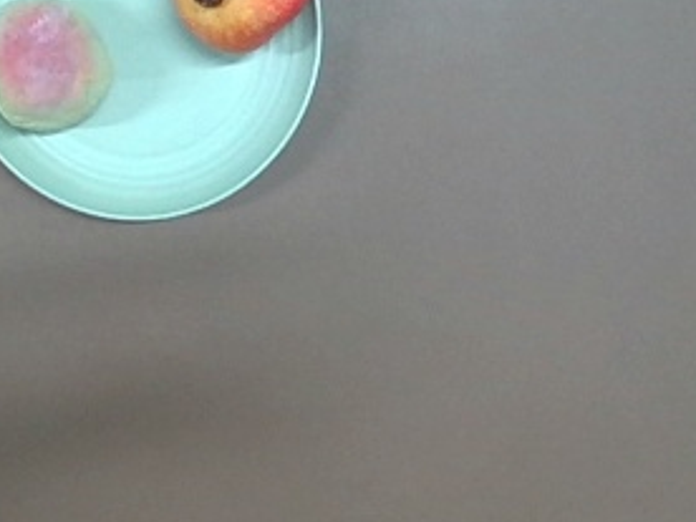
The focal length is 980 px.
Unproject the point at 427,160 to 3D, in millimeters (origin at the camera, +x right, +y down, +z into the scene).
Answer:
(49, -64, 626)

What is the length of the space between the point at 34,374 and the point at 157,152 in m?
0.170

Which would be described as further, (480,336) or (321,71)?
(480,336)

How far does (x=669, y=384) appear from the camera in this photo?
0.667 m

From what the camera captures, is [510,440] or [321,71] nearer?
[321,71]

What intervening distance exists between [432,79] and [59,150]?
9.34 inches

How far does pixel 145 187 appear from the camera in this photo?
60.2 cm

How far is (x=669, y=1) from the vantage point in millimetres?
619

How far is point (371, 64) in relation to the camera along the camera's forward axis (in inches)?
24.09

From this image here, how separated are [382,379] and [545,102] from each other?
0.678 ft

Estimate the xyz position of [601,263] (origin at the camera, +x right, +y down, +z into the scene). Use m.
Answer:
(0.163, 0.002, 0.647)

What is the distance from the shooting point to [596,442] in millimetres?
670

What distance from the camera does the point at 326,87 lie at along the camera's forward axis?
0.612 meters

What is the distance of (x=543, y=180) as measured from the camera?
634mm

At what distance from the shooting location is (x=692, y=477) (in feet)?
2.233

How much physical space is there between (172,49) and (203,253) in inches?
5.12

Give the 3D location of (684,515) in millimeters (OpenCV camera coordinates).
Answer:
(229, 174, 685)

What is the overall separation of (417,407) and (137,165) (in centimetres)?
24.3

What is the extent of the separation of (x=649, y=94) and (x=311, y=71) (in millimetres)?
214

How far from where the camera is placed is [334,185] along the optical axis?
2.048ft
